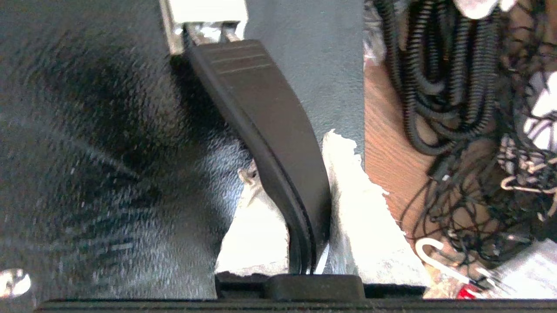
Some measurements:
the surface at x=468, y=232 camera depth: 69.2 cm
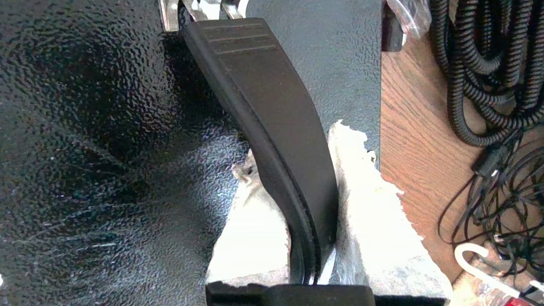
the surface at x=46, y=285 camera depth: 23.9 cm
